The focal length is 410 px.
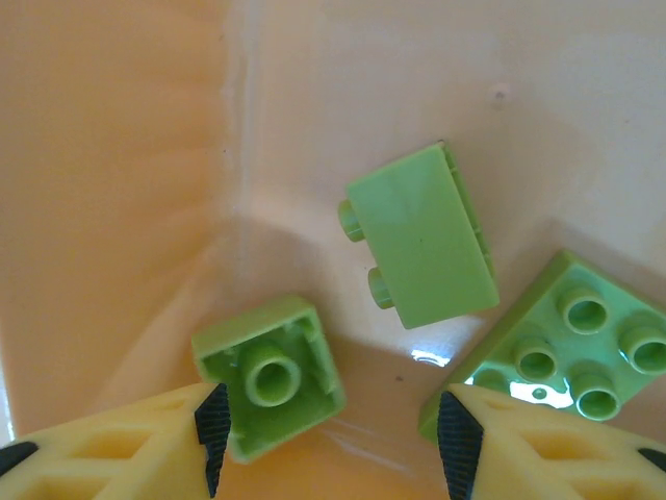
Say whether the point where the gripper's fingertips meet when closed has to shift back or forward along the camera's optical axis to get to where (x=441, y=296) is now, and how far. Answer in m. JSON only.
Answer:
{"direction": "back", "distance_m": 0.017}

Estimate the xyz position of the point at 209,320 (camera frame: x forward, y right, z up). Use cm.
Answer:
(12.4, -3.6, -2.1)

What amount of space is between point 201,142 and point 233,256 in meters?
0.034

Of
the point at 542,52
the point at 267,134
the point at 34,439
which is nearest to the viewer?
the point at 34,439

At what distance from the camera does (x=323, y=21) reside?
97 millimetres

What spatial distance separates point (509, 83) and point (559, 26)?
0.54 inches

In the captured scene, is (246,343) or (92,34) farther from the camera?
(246,343)

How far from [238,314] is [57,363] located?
5.3cm

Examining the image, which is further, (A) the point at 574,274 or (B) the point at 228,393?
(B) the point at 228,393

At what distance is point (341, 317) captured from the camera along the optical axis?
4.73 inches

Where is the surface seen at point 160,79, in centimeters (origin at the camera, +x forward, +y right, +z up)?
(9.1, -3.7, 3.8)

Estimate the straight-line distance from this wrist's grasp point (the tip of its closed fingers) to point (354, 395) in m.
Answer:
0.035

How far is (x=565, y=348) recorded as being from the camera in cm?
9.5

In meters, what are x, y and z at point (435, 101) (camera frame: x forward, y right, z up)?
(0.096, 0.025, 0.035)

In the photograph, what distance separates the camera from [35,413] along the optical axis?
0.081m

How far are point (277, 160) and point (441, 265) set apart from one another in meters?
0.057

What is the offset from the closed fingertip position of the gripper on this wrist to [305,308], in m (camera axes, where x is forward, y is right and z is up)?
(0.014, -0.007, 0.020)

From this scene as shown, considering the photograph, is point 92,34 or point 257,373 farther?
point 257,373

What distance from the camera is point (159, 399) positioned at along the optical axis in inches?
3.13

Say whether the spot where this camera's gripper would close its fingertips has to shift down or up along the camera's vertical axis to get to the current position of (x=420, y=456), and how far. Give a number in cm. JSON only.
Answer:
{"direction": "down", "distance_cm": 2.8}

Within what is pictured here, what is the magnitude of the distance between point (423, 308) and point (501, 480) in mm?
30

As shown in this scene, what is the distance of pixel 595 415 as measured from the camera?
95 mm

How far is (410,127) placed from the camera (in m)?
0.099

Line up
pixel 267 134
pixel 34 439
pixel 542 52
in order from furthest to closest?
pixel 267 134 → pixel 542 52 → pixel 34 439

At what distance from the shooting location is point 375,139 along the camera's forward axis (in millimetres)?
103

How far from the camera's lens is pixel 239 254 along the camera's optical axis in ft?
0.401
